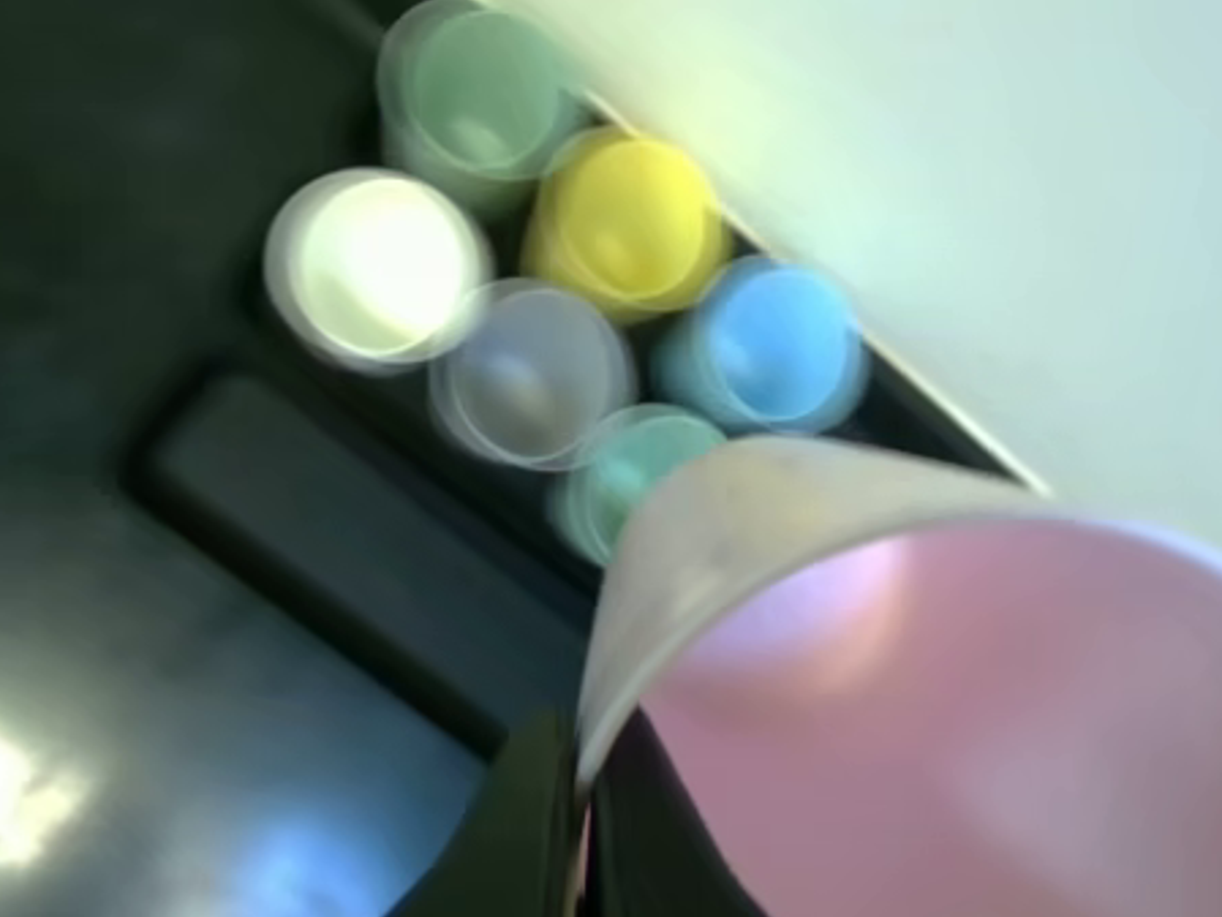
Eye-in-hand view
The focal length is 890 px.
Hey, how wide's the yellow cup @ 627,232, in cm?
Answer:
Approximately 8.2 centimetres.
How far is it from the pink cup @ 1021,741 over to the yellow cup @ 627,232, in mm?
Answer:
Approximately 288 millimetres.
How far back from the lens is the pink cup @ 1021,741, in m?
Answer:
Approximately 0.129 metres.
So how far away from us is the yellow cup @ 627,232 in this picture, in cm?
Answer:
Approximately 37.5 centimetres.
